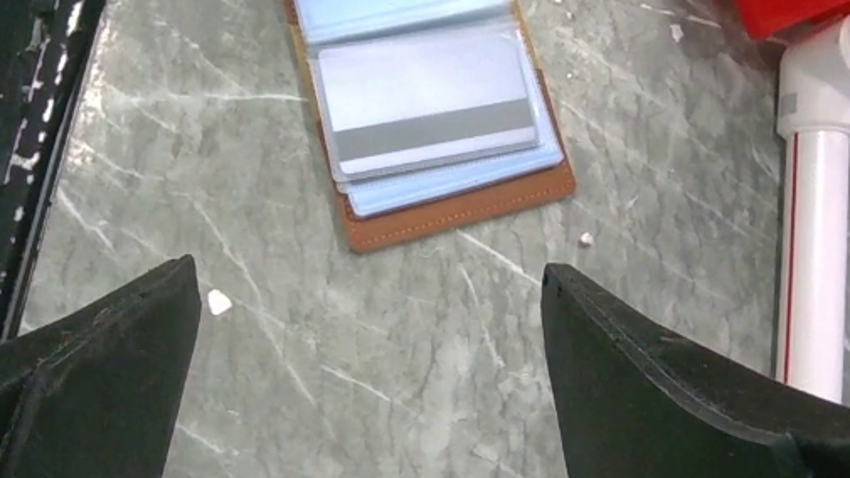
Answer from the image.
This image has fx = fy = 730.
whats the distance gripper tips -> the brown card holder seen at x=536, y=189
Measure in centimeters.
18.3 cm
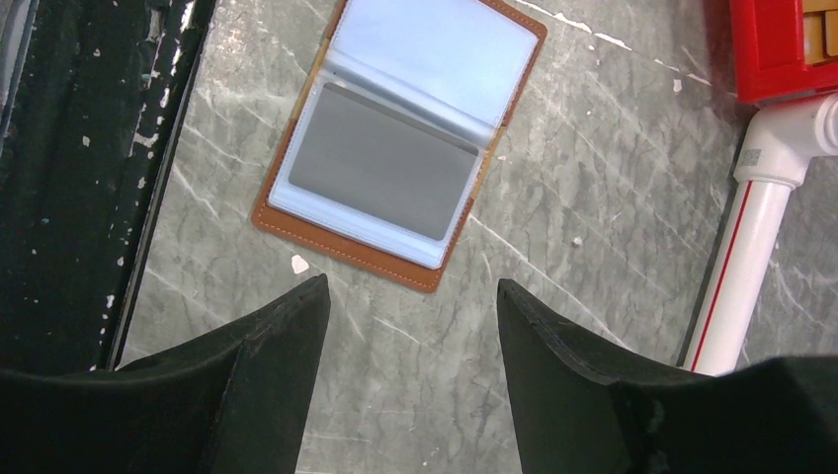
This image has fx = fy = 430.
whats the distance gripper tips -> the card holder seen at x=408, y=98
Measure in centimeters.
11.5 cm
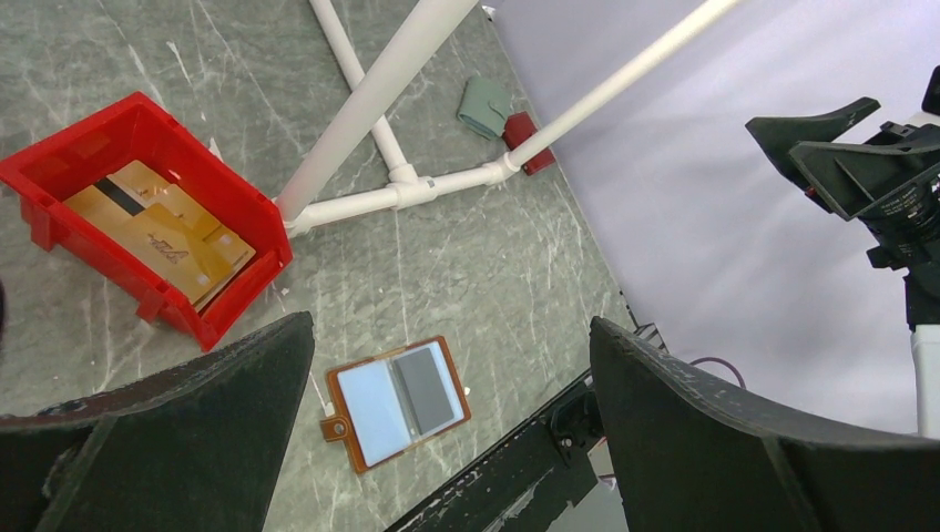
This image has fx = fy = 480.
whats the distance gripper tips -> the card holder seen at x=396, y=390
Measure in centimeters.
39.0 cm
